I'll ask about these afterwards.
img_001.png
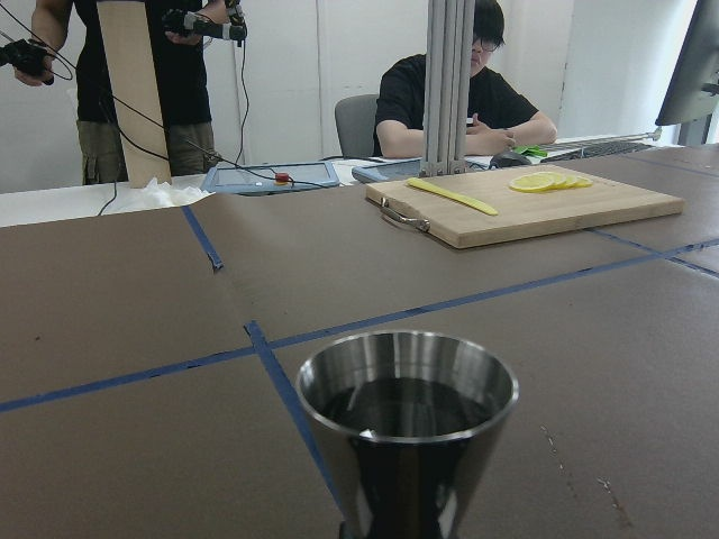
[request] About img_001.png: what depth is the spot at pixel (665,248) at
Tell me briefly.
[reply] 53.4 cm.
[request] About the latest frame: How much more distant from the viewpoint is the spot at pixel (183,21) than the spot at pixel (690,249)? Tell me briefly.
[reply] The spot at pixel (183,21) sits 73.0 cm further back.
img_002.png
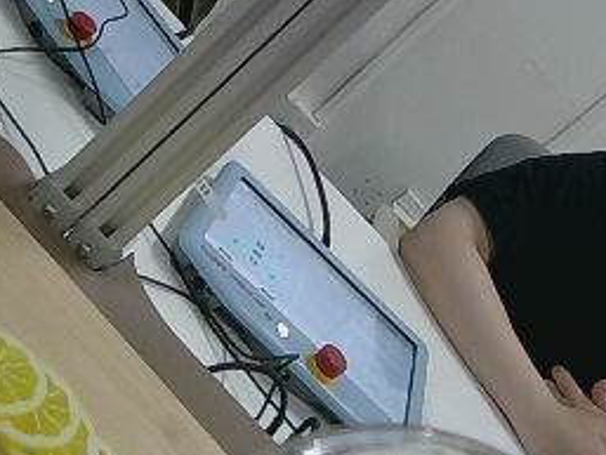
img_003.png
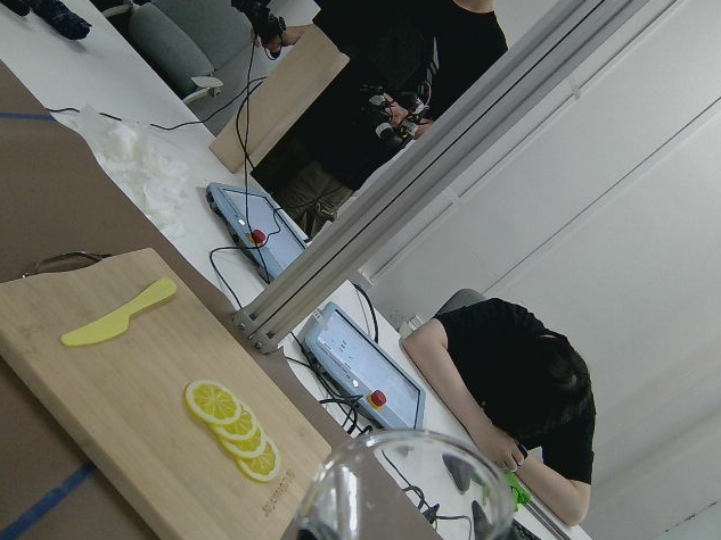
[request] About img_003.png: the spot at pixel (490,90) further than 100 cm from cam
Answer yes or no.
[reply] no
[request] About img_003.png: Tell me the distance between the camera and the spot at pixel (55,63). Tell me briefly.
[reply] 103.0 cm or so.
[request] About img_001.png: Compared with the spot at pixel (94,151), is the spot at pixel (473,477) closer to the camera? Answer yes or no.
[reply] yes
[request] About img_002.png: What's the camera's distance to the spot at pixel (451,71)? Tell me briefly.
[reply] Roughly 253.6 cm from the viewpoint.
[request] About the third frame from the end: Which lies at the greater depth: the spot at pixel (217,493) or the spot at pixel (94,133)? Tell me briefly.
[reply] My answer is the spot at pixel (94,133).
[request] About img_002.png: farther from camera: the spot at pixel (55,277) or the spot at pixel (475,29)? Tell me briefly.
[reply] The spot at pixel (475,29).
